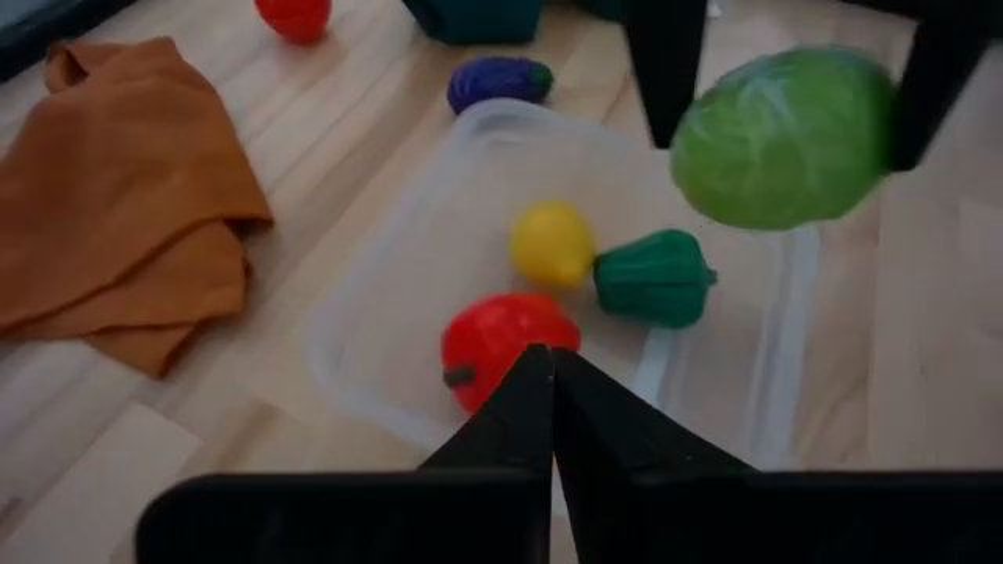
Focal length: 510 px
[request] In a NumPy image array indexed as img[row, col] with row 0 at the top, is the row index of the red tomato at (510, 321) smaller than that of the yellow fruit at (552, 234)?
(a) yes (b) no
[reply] (b)
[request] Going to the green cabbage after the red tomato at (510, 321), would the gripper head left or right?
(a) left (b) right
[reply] (b)
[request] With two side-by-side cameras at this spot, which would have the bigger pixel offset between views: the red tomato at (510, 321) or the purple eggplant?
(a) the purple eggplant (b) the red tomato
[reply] (b)
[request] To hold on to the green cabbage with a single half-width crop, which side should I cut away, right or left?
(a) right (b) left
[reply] (b)
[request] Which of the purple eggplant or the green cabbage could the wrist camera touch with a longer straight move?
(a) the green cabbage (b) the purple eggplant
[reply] (b)
